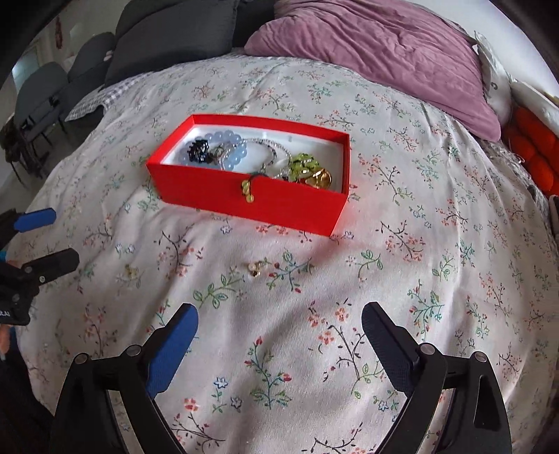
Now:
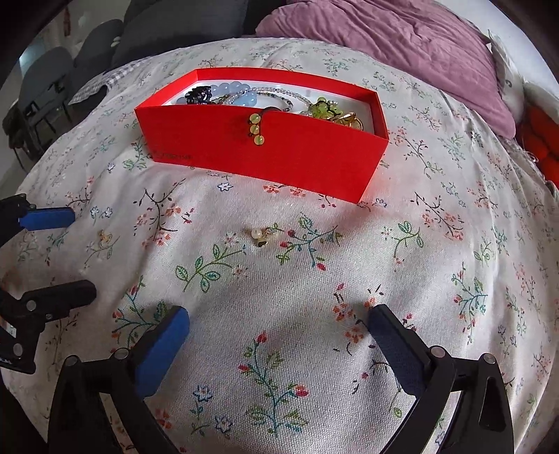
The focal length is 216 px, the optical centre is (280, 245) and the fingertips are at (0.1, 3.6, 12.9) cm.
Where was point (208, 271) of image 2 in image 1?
[218, 293]
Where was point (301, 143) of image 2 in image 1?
[282, 199]
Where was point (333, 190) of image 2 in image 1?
[310, 228]
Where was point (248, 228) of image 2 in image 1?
[245, 262]
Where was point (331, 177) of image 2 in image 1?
[307, 220]
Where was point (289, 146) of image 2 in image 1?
[273, 201]
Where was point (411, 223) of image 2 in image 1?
[372, 251]
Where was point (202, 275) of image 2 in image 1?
[213, 296]
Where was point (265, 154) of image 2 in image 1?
[255, 205]
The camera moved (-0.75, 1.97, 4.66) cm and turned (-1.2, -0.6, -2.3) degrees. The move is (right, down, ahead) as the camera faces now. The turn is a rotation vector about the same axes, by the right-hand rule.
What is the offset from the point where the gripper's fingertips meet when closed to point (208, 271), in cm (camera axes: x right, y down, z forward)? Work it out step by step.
In image 1: (218, 293)
Lens distortion: too large to triangulate
Estimated depth ≈ 11.2 cm
Right of the camera ≈ -3.9 cm
Down from the camera ≈ 1.4 cm
Offset = (right, down, depth) - fingertips = (-3.9, 1.4, 11.2) - (0.1, 3.6, 12.9) = (-4.0, -2.2, -1.7) cm
Between the fingers? no
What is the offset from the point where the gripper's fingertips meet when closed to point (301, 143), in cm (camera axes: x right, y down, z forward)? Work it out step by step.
In image 1: (282, 199)
Lens distortion: too large to triangulate
Estimated depth ≈ 11.5 cm
Right of the camera ≈ 1.2 cm
Down from the camera ≈ -6.0 cm
Offset = (right, down, depth) - fingertips = (1.2, -6.0, 11.5) - (0.1, 3.6, 12.9) = (1.1, -9.6, -1.4) cm
Between the fingers? no
